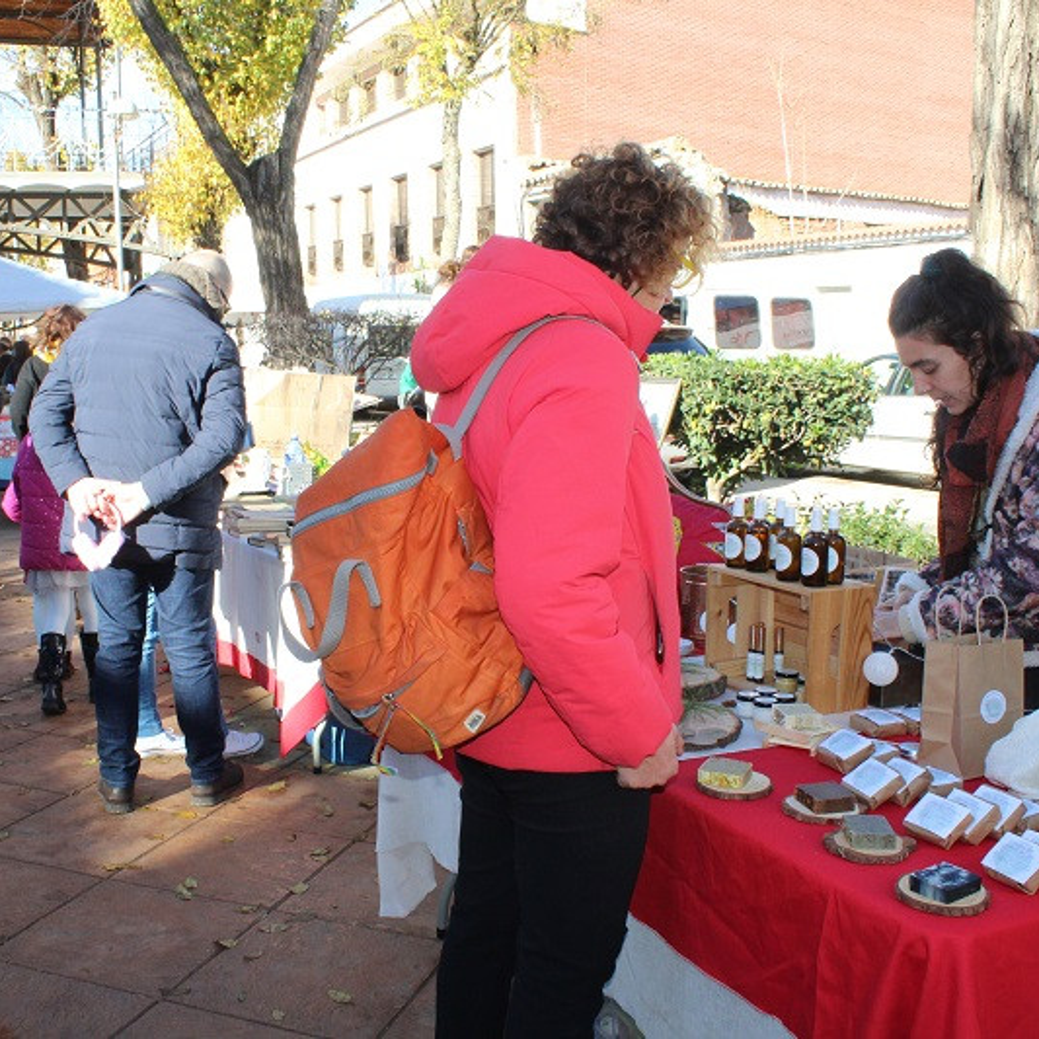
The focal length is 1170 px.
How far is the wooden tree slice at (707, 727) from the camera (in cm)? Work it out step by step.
Edges: (679, 727), (742, 727)
Physical size ~ 12.7 cm
Apparent size = 742 - 679 = 63 px
Distance = focal length * physical size / apparent size = 1170 * 12.7 / 63 = 235.9 cm
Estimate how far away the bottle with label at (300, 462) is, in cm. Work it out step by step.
Edges: (297, 435), (289, 497)
Physical size ~ 28.9 cm
Apparent size = sqrt((297 - 289)**2 + (497 - 435)**2) = 63 px
Distance = focal length * physical size / apparent size = 1170 * 28.9 / 63 = 536.7 cm
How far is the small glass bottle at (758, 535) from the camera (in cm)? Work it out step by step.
Edges: (757, 499), (755, 572)
Physical size ~ 17.2 cm
Apparent size = sqrt((757 - 755)**2 + (572 - 499)**2) = 73 px
Distance = focal length * physical size / apparent size = 1170 * 17.2 / 73 = 275.7 cm
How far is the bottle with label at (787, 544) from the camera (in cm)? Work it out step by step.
Edges: (790, 506), (786, 581)
Physical size ~ 16.7 cm
Apparent size = sqrt((790 - 786)**2 + (581 - 506)**2) = 75 px
Distance = focal length * physical size / apparent size = 1170 * 16.7 / 75 = 260.5 cm
